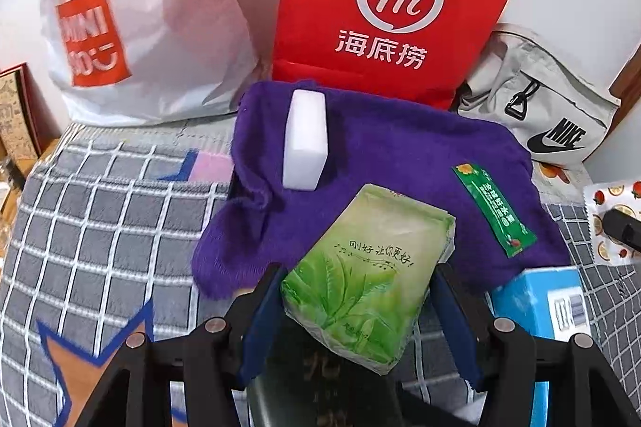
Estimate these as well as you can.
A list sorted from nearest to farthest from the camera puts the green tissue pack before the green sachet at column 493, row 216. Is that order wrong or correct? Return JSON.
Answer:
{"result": "correct"}
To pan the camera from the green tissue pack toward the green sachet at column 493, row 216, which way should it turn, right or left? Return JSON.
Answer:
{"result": "right"}
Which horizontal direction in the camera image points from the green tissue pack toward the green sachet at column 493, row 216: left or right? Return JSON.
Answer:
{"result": "right"}
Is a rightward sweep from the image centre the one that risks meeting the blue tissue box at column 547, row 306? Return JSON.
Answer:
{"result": "yes"}
